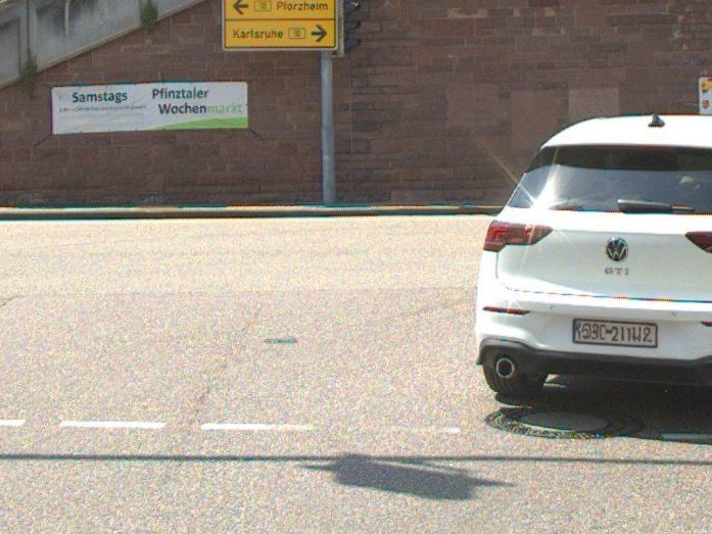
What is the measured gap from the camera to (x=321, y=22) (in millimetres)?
28628

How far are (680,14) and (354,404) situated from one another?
72.9ft

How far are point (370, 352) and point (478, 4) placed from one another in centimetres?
1985

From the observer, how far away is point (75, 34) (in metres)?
29.2

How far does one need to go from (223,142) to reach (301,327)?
18203mm

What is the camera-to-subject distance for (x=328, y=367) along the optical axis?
9700mm

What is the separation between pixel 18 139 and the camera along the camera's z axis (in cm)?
2958

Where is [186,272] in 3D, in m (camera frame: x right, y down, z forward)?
(-1.55, 0.04, 15.17)

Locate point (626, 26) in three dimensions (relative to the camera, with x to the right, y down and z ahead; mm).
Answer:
(4849, -4104, 29277)

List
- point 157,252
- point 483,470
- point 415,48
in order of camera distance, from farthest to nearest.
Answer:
point 415,48 → point 157,252 → point 483,470

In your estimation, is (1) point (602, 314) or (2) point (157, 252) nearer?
(1) point (602, 314)

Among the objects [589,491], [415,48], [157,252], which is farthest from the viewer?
[415,48]

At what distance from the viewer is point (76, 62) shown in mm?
29422

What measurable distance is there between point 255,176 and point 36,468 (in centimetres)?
2227

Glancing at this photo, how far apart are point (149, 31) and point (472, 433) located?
22.4 meters

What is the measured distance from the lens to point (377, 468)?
7.24 metres

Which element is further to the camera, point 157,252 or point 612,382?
point 157,252

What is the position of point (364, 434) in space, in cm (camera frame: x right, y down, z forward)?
(4, 74, 782)

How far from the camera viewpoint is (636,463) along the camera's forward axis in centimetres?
736

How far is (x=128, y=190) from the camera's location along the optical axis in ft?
97.0

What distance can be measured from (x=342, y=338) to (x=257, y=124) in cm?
1883

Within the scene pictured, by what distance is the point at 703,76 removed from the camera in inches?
1157

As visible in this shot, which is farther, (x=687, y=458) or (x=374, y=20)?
(x=374, y=20)
